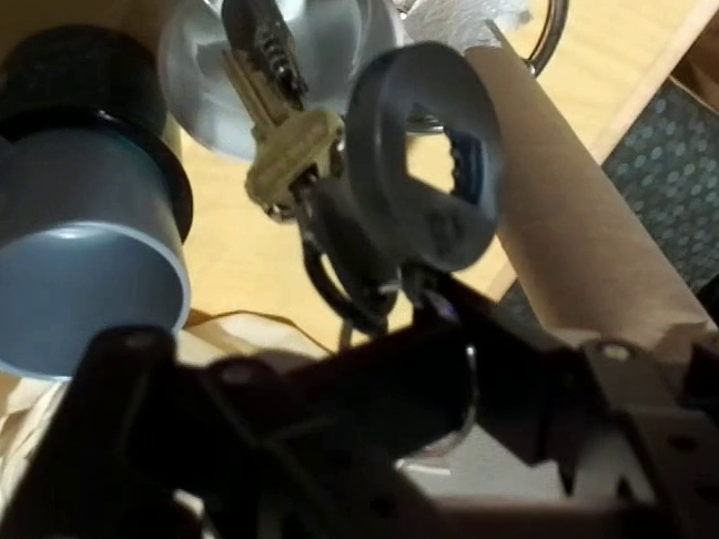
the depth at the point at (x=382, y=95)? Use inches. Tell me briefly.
In camera coordinates, the point at (x=382, y=95) has a depth of 6.4in.
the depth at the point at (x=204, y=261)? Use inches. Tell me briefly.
In camera coordinates, the point at (x=204, y=261) has a depth of 19.6in.
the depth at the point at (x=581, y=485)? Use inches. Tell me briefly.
In camera coordinates, the point at (x=581, y=485) has a depth of 4.8in.
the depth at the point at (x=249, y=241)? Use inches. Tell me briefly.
In camera coordinates, the point at (x=249, y=241) has a depth of 19.6in.
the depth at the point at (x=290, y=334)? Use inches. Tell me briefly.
In camera coordinates, the point at (x=290, y=334) has a depth of 21.7in.
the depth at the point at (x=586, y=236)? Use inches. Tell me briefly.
In camera coordinates, the point at (x=586, y=236) has a depth of 10.6in.
